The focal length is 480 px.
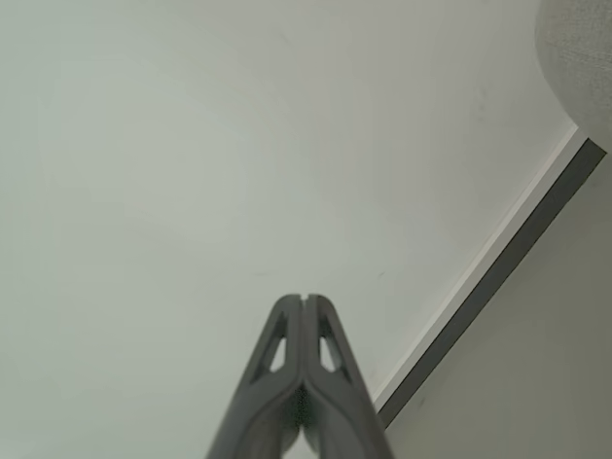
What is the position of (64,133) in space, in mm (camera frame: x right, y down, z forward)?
(-310, -122, 625)

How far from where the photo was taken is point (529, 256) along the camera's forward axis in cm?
74.2

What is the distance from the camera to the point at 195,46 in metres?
0.59

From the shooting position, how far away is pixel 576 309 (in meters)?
0.62

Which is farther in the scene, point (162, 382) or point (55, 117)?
point (162, 382)

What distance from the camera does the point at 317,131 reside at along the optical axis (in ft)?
2.10

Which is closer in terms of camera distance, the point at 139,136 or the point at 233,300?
the point at 139,136

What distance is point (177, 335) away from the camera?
77.9 cm

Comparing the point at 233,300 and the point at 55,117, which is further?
the point at 233,300

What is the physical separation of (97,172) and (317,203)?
30.1 centimetres

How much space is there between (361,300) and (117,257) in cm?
38.3

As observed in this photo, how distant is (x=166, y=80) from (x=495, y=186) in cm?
46.7

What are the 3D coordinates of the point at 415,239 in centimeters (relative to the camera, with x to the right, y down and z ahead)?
(16.6, 1.6, 72.4)

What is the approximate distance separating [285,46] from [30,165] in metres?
0.37

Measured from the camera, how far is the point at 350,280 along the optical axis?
750mm

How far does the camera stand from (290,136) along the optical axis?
2.109 feet

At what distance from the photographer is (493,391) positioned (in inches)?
27.47

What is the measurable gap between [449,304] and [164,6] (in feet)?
1.92

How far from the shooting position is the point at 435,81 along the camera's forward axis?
0.62 metres

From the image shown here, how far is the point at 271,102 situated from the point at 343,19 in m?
0.13

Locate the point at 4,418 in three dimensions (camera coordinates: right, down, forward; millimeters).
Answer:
(-562, 350, 846)
